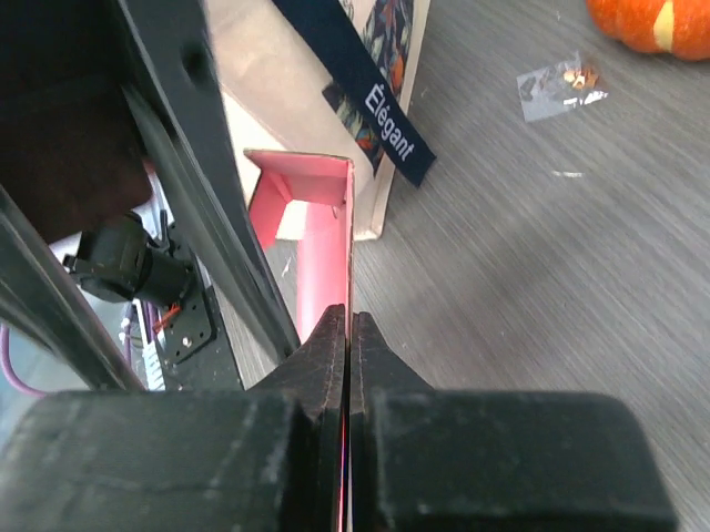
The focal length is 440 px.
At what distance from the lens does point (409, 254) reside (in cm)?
41.2

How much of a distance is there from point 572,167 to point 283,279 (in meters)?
0.30

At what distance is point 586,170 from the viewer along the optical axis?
357mm

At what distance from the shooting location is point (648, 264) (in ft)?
1.03

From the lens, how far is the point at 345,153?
36.7cm

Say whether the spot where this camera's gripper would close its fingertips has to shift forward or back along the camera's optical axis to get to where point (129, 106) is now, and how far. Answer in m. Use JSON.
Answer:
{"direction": "back", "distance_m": 0.023}

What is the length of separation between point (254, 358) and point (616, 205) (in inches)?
14.42

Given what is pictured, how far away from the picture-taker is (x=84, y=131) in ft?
0.41

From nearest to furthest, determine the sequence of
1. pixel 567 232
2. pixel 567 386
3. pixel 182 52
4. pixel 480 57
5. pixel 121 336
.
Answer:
1. pixel 182 52
2. pixel 567 386
3. pixel 567 232
4. pixel 480 57
5. pixel 121 336

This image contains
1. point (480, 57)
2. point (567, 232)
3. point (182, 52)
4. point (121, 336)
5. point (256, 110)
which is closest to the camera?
point (182, 52)

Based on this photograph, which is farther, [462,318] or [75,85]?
[462,318]

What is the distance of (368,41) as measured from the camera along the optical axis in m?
0.33

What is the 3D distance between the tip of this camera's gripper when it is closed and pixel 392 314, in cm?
25.5

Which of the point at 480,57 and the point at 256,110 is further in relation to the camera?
the point at 480,57

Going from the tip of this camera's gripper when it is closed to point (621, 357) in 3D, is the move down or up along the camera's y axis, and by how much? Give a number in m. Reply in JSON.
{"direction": "down", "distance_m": 0.047}

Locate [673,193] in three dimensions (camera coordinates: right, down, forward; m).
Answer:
(0.236, -0.054, 0.320)

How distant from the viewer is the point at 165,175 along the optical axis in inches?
4.93

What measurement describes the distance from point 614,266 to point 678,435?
0.390 ft

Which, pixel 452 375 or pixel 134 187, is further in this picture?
pixel 452 375

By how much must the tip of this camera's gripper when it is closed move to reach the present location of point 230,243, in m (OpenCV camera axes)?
(-0.030, -0.024, -0.038)

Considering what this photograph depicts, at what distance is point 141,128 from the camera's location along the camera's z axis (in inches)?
4.81

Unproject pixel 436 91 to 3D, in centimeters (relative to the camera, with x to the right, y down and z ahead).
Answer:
(8.5, -18.5, 46.1)

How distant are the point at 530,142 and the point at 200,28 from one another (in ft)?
1.15

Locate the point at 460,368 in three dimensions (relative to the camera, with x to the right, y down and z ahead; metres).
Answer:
(0.085, 0.084, 0.354)

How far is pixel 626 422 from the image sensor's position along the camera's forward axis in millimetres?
33

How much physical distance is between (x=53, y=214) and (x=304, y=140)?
21.9cm

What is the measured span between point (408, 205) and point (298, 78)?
6.87 inches
